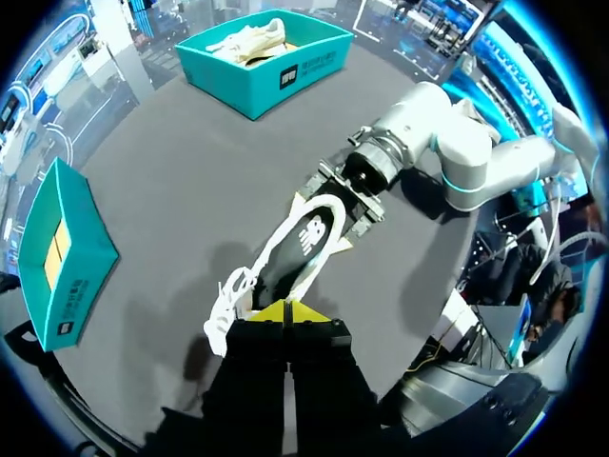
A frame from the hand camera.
* **z offset the surface at (430,253) from the surface at (218,283):** 62 millimeters
* **nearer the camera, the surface at (420,365) or the surface at (299,142):** The surface at (299,142)
* **sensor-to-surface at (292,168) distance:** 376 millimeters
* **Distance (the surface at (218,283), the surface at (458,254)):** 543 millimeters
* **depth of the surface at (458,254):** 385 millimeters
* **distance the surface at (258,208) to the surface at (420,365):** 795 millimeters
